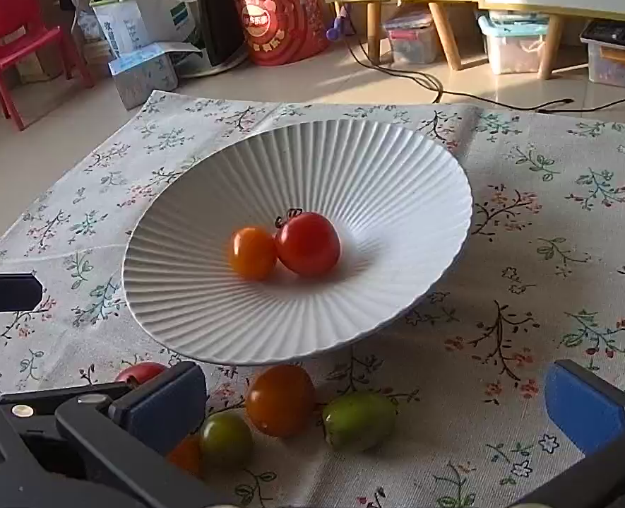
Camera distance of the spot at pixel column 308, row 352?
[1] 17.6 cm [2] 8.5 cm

1

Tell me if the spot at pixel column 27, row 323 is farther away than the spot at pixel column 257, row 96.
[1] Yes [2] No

2

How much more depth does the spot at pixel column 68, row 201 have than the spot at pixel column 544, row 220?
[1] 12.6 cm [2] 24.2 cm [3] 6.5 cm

1

